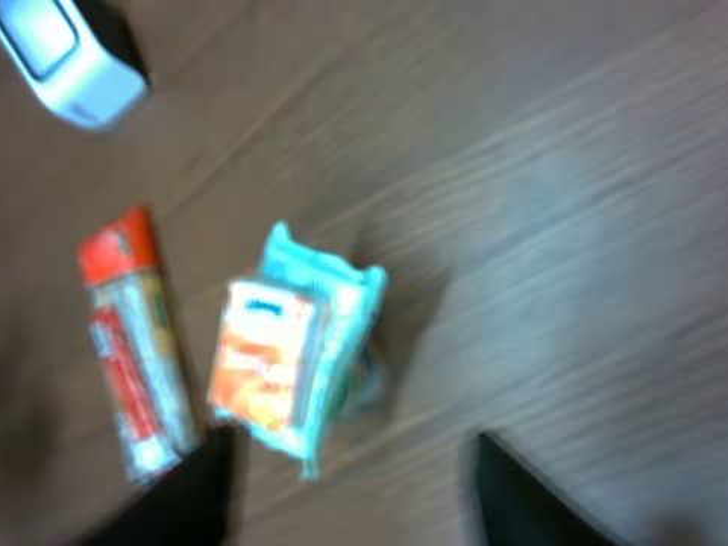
* **the spot at pixel (442, 399) distance to camera:** 351 millimeters
* **the spot at pixel (205, 97) camera distance:** 454 millimeters
* **the spot at pixel (514, 392) camera distance:** 330 millimeters
* **additional distance the spot at pixel (263, 492) beyond the spot at pixel (686, 129):** 119 millimeters
* **Euclidean the spot at pixel (205, 97)–the spot at pixel (263, 492):** 356 millimeters
* **Distance (the spot at pixel (686, 129), the spot at pixel (514, 392)):** 192 millimeters
* **the spot at pixel (207, 310) distance from viewpoint:** 443 millimeters
* **distance from camera to the spot at pixel (93, 247):** 458 millimeters
